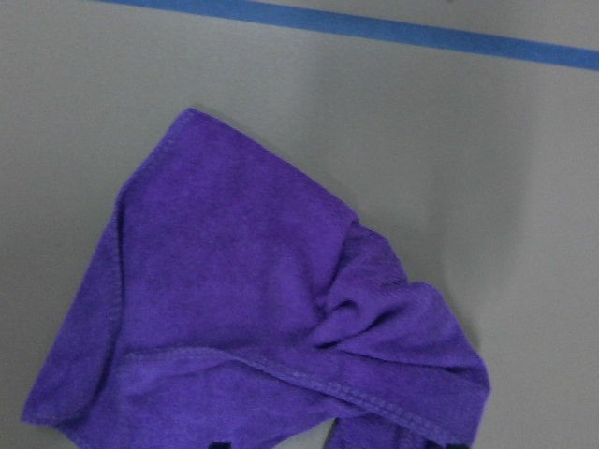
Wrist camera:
Euclidean distance point (583,97) to point (335,150) (mm) = 131
depth to point (132,311) (mm) = 213
point (335,150) camera depth (mm) = 218
